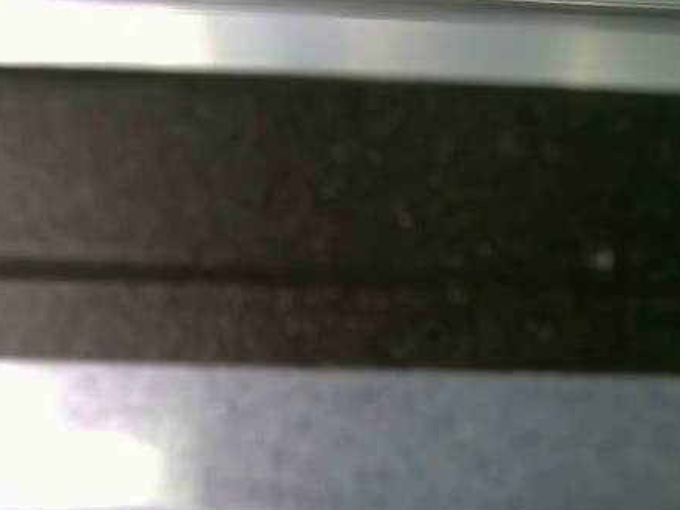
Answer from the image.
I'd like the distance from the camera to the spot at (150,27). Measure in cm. 21 cm
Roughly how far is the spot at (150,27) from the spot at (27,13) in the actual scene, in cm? 4 cm
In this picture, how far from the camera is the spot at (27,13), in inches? 8 in
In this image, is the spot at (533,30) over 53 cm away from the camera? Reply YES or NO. NO
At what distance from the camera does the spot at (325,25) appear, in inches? 8 in
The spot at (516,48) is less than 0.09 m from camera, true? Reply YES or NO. NO
